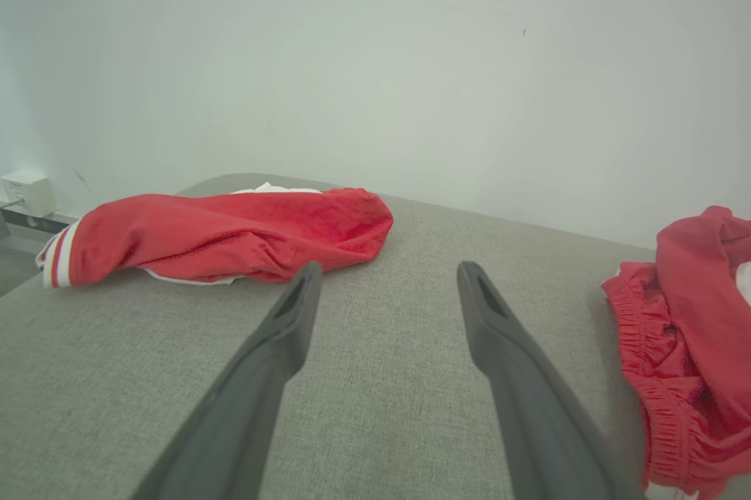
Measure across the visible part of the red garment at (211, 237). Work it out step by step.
Real size: about 26.4 cm
Edges: (50, 242), (387, 232)
Apparent size = sqrt((387 - 50)^2 + (242 - 232)^2) = 337 px
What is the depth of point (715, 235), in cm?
26.5
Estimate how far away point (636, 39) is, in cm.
50.4
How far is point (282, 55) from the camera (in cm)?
57.5
